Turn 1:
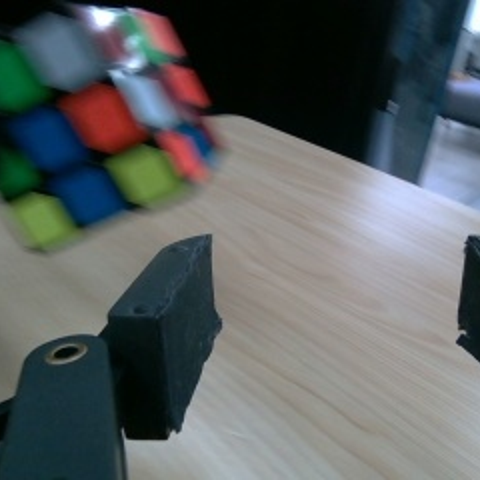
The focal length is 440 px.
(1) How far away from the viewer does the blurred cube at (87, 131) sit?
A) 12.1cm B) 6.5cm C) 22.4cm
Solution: A
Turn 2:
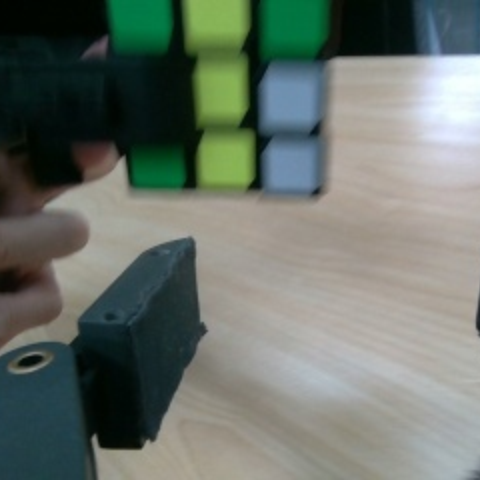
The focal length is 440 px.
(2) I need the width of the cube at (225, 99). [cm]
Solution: 1.4cm.
